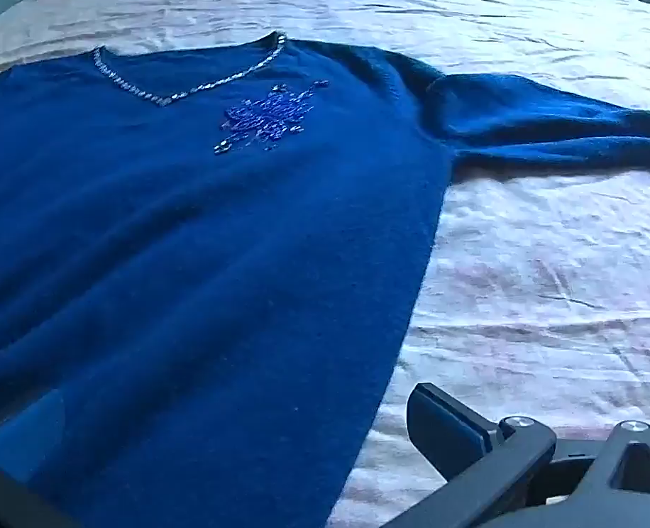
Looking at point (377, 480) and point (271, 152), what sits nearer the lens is point (377, 480).
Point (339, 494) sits 6.2 inches from the camera.
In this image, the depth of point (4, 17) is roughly 25.4 inches.
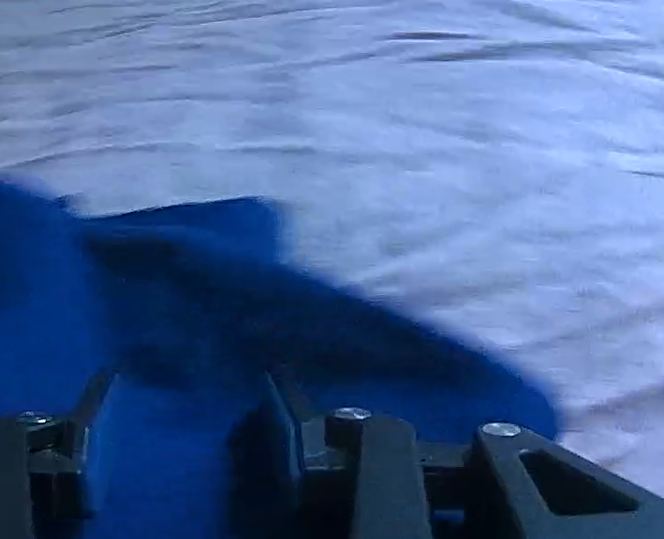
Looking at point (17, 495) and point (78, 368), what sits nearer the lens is point (17, 495).
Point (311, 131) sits 11.2 inches from the camera.
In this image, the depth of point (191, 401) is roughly 5.8 inches.
